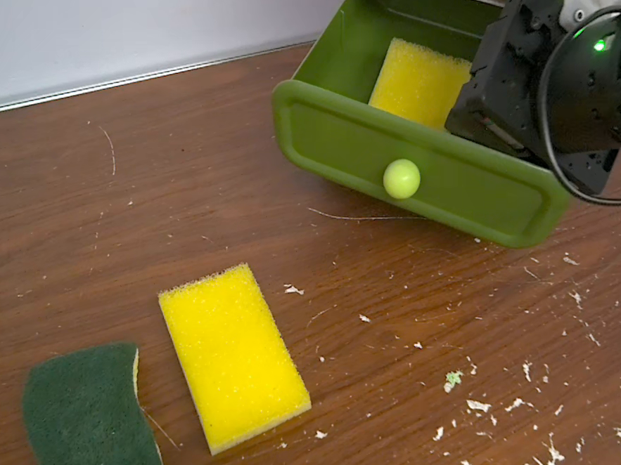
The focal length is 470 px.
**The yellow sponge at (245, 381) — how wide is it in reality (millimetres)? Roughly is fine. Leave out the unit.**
68

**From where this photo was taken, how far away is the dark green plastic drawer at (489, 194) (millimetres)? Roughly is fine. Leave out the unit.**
306

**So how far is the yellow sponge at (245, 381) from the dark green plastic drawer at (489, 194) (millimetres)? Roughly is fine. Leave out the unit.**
196

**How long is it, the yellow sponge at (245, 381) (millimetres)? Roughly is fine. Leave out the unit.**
115

